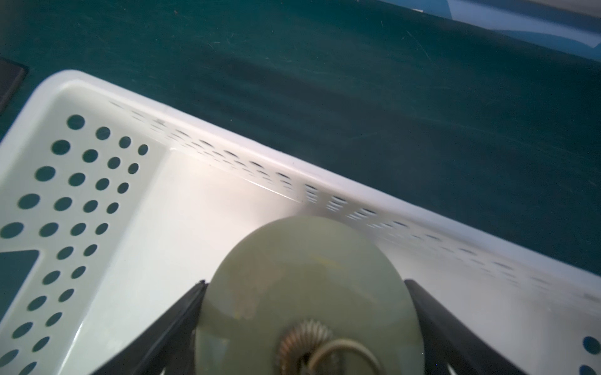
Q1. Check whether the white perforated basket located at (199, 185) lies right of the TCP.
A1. no

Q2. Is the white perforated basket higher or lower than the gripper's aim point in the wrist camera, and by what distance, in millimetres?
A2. up by 7 mm

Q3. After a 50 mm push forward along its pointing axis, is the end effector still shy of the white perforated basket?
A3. yes

